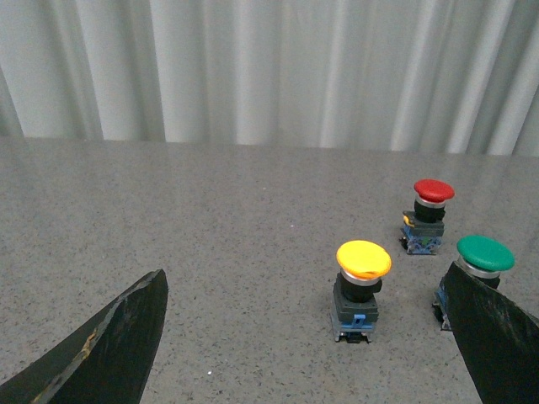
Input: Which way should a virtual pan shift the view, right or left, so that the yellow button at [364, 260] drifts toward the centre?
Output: right
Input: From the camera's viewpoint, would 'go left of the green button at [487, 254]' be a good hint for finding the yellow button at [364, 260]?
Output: yes
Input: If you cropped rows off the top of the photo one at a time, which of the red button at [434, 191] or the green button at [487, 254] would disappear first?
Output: the red button
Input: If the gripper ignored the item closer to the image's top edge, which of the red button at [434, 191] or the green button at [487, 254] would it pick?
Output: the green button
